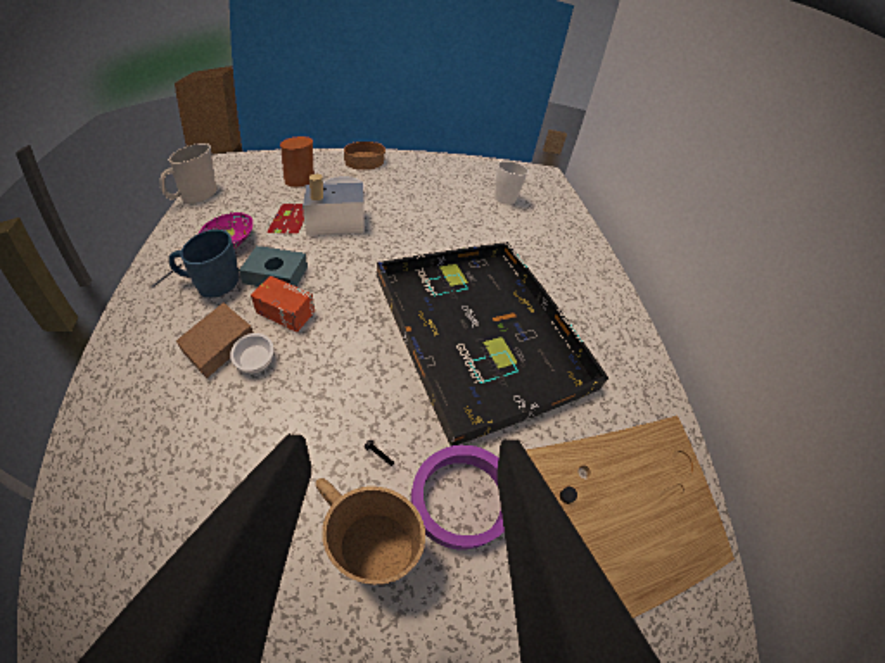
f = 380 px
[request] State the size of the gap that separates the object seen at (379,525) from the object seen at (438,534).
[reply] roughly 0.9 cm
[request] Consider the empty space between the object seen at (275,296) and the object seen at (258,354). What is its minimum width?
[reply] roughly 3.0 cm
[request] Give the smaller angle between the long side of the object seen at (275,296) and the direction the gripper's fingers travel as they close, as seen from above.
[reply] roughly 22 deg
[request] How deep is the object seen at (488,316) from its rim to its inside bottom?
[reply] roughly 2.1 cm
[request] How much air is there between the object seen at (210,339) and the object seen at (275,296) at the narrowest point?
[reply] roughly 2.5 cm
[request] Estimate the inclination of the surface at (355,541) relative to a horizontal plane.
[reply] roughly 1 deg
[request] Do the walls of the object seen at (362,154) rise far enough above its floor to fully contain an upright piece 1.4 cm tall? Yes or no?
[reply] yes
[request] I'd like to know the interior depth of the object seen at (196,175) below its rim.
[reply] roughly 8.6 cm
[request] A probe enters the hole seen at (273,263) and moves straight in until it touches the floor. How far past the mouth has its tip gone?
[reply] roughly 1.9 cm
